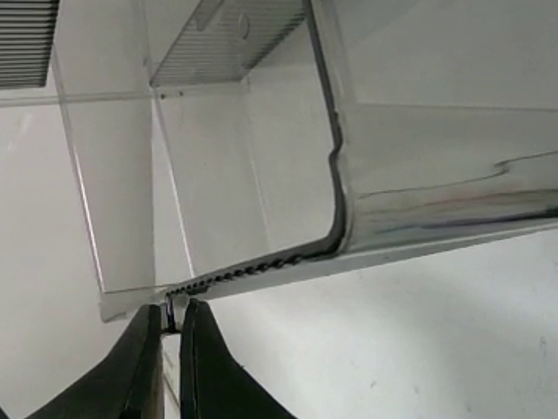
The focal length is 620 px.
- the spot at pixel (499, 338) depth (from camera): 19.1 cm
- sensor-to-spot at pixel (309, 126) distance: 28.0 cm
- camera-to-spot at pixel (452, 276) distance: 20.8 cm
